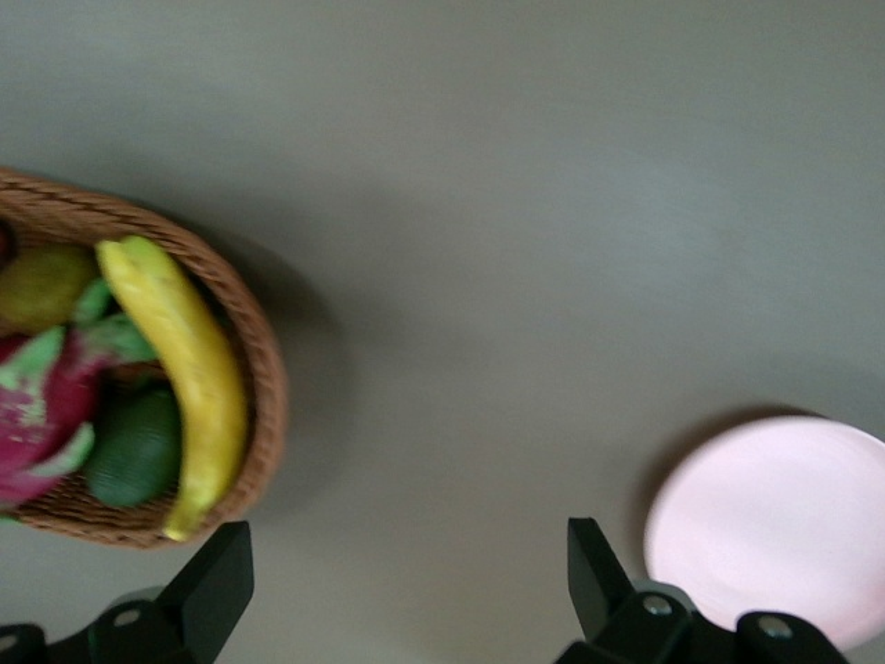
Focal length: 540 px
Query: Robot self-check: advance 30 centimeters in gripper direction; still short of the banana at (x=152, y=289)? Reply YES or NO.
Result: NO.
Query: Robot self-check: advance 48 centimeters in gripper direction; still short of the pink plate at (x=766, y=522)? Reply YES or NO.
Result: NO.
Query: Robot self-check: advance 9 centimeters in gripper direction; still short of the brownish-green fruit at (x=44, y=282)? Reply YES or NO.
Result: YES.
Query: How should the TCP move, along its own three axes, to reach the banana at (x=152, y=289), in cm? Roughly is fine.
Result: The TCP reaches the banana at (x=152, y=289) after a tool-frame translation of 16 centimeters to the left, 7 centimeters up and 17 centimeters forward.
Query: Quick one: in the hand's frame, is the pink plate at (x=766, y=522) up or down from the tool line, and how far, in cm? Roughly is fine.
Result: In the end effector's frame, the vertical correction needed to align with the pink plate at (x=766, y=522) is 11 centimeters down.
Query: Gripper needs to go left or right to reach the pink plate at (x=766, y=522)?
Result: Should be right.
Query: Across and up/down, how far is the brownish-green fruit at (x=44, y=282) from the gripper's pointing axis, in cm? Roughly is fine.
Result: Shift 25 centimeters to the left and 7 centimeters up.
